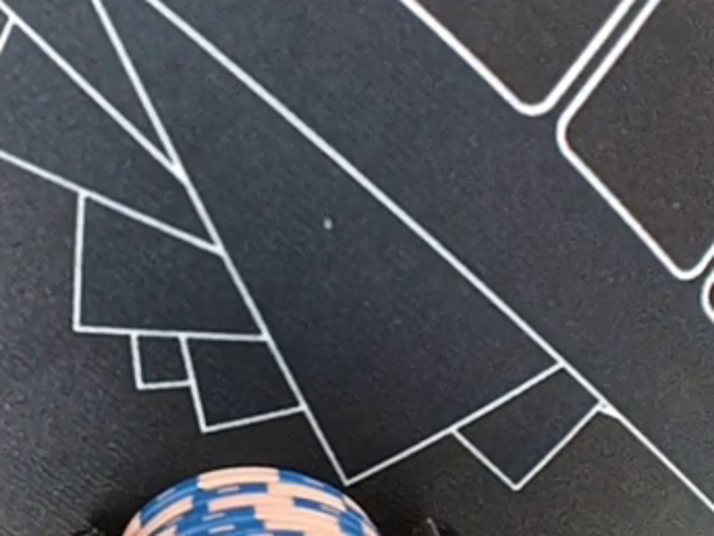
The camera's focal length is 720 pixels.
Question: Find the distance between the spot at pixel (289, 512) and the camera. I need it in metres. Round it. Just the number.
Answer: 0.08

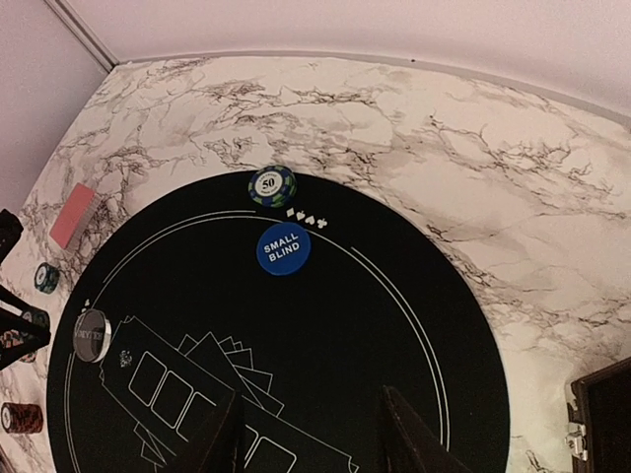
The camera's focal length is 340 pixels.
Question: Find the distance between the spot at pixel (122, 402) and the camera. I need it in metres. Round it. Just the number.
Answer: 0.28

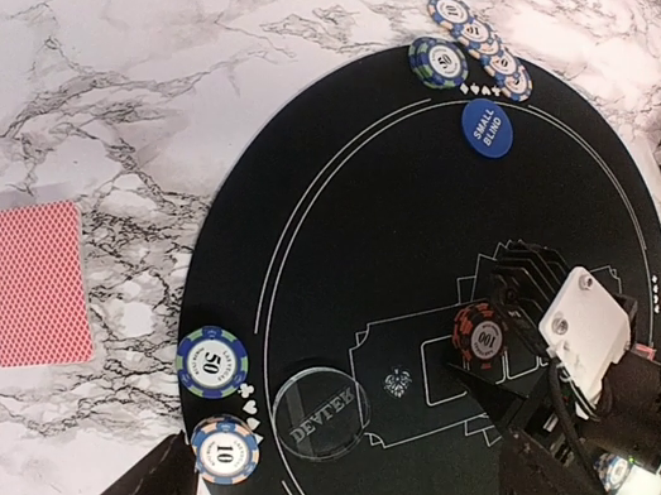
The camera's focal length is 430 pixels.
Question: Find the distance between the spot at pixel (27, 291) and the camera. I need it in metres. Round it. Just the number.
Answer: 0.20

